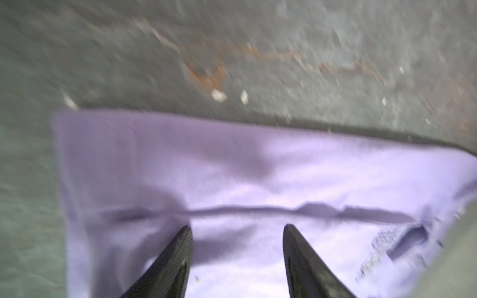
Relative to the jaws, the side-to-side position of the cloth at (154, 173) is 4.1 centimeters to the left.
Projected onto the approach axis, the distance from the fingertips to the cloth comes to 0.7 centimeters.
In the camera picture, the jaws need to travel toward the cloth by going up.
